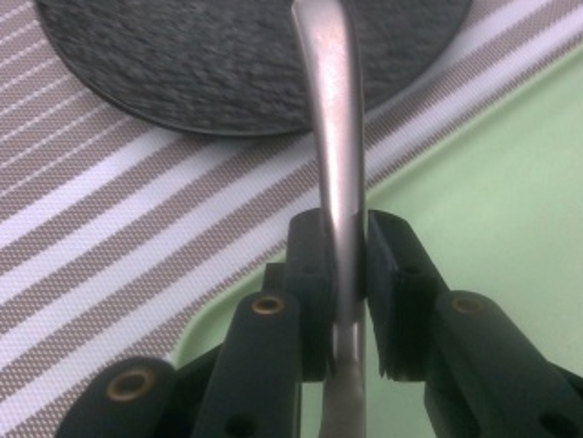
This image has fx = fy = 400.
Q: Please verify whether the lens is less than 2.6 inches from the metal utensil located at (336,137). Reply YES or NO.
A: NO.
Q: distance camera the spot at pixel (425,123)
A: 7.0 inches.
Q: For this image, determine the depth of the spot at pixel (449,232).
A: 6.4 inches.
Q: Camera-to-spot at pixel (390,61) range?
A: 6.6 inches.
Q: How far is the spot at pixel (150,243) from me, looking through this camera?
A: 6.7 inches.
